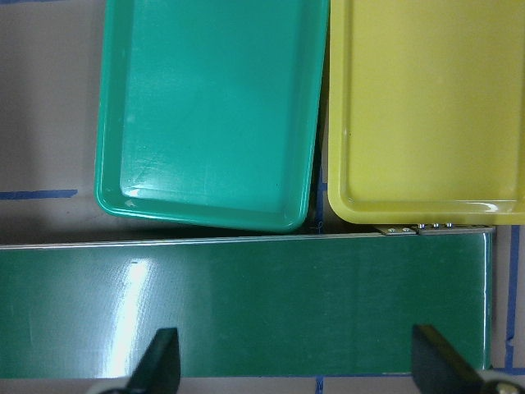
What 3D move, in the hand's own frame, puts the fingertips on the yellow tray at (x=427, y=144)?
181 millimetres to the right, 88 millimetres up, 305 millimetres forward
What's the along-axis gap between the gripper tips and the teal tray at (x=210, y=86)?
316 millimetres
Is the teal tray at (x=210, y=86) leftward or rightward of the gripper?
left
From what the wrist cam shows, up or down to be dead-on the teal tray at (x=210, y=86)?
up
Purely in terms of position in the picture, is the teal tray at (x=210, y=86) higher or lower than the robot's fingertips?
higher
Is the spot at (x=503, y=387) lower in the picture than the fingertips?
yes
